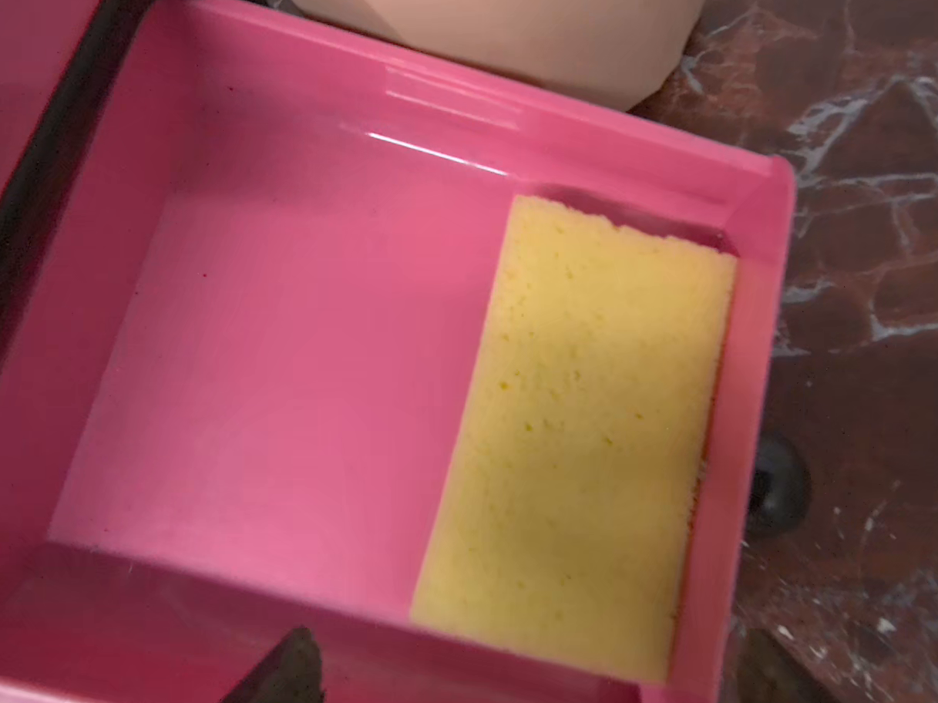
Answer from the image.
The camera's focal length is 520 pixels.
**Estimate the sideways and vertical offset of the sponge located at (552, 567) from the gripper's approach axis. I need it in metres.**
right 0.007 m / down 0.024 m

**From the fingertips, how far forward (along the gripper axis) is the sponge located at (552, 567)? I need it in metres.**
about 0.040 m

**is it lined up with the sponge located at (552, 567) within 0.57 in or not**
no

